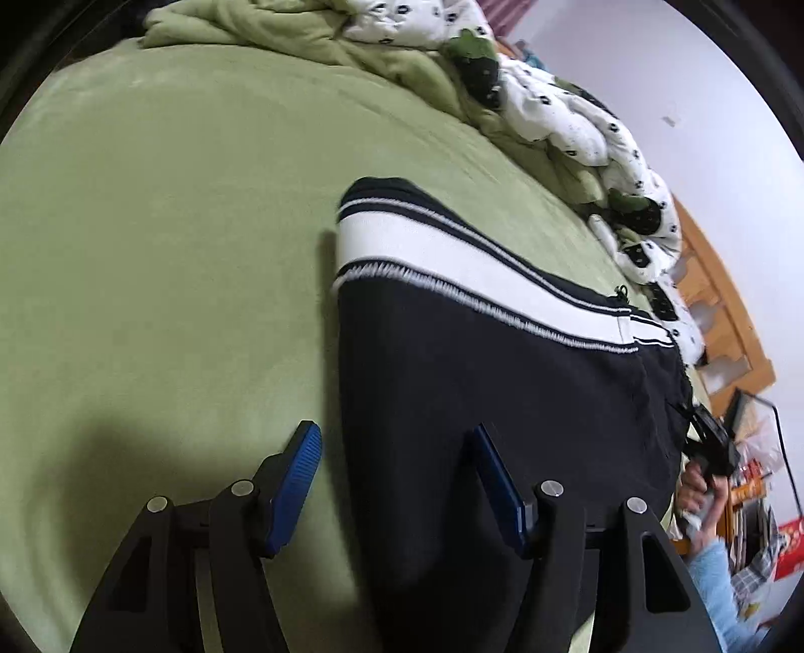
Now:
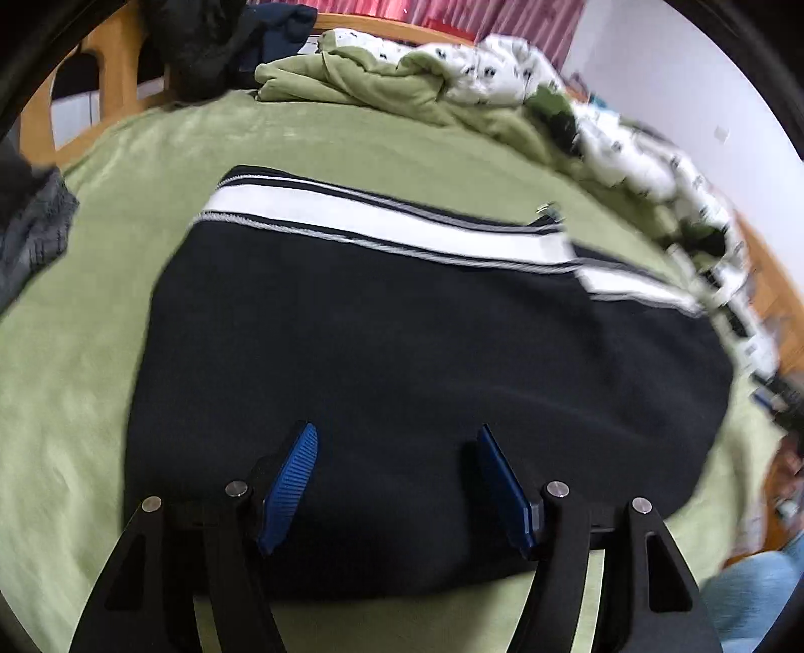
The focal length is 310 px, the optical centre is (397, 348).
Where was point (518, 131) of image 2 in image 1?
[424, 72]
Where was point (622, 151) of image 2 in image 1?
[551, 106]
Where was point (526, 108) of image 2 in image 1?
[441, 52]
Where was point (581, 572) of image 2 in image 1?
on the gripper
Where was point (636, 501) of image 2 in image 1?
on the gripper
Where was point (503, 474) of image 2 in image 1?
on the gripper
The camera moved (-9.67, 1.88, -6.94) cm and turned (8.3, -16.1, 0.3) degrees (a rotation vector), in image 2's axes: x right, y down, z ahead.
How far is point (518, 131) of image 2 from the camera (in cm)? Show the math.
Match in image 1: (424, 72)
Lens distortion: too large to triangulate
Estimated depth ≈ 52.3 cm
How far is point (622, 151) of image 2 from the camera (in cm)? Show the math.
Match in image 1: (551, 106)
Lens distortion: too large to triangulate
Estimated depth ≈ 44.8 cm
